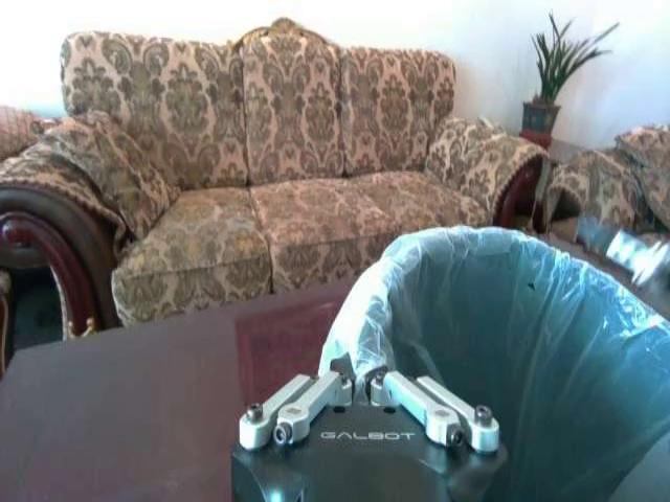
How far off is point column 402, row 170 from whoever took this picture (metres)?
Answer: 1.97
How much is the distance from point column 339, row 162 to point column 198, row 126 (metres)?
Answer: 0.72
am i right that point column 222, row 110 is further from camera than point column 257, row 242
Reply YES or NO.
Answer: YES
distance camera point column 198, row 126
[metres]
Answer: 1.59
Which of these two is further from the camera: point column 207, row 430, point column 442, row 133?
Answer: point column 442, row 133
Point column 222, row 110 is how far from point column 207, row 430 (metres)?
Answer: 1.31
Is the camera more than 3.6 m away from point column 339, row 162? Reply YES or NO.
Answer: NO
